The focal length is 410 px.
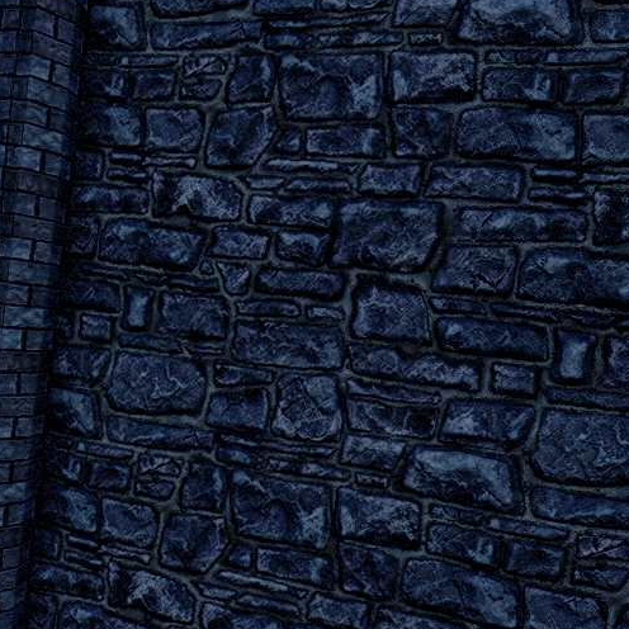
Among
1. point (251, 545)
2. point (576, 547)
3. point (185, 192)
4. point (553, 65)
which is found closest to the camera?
point (576, 547)

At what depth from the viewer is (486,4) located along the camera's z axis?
119 inches

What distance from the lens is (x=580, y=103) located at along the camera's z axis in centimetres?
282

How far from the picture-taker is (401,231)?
311 cm

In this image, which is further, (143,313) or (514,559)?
(143,313)

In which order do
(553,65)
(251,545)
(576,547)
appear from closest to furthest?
(576,547), (553,65), (251,545)

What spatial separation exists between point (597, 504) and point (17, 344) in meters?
4.72

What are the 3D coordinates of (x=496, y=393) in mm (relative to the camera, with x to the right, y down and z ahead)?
(1360, 592, 2886)

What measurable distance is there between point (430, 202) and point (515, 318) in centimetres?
109

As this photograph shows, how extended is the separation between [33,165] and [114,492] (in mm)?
2850

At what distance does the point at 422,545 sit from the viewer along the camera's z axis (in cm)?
298

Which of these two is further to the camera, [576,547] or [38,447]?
[38,447]

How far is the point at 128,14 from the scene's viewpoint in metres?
3.80

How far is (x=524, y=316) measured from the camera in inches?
112

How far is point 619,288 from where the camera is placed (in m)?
2.70

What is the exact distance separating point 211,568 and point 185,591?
0.31 meters

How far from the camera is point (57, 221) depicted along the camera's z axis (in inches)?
149

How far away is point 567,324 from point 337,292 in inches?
67.5

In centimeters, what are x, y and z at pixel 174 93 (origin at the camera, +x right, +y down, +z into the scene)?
(-117, -188, 366)

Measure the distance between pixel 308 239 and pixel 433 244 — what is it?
3.23ft

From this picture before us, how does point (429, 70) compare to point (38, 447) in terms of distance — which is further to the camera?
point (38, 447)

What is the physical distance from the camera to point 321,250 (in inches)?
129

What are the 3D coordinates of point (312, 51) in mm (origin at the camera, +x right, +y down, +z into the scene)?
(2, -2114, 3355)
